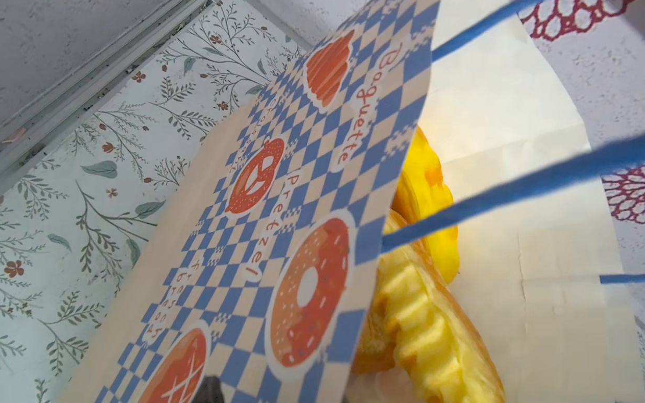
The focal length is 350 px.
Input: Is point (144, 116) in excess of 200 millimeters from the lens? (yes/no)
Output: yes
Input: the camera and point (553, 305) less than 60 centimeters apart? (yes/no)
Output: yes
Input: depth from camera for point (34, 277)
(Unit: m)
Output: around 0.273 meters
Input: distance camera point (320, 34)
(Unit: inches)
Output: around 23.4 inches
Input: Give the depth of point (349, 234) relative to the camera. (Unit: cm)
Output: around 8.8 centimeters
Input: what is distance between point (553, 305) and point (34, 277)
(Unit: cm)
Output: around 41.5 centimeters
